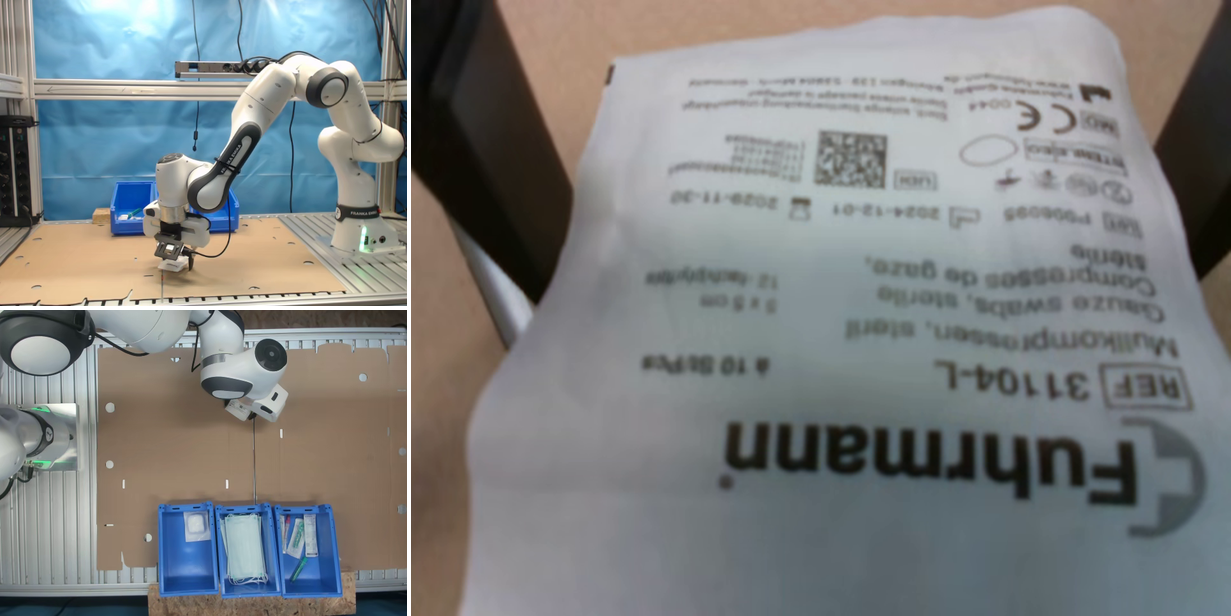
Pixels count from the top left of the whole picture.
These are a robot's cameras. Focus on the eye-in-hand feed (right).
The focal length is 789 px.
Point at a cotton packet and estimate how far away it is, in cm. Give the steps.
Pixel: (846, 346)
Endpoints: (537, 312), (1205, 312)
Size in the image = 1205 - 537 = 668 px
Physical size ~ 6.8 cm
Distance = focal length * physical size / size in the image = 789 * 6.8 / 668 = 8.0 cm
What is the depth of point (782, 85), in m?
0.099
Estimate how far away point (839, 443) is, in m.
0.070
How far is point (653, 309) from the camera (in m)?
0.078
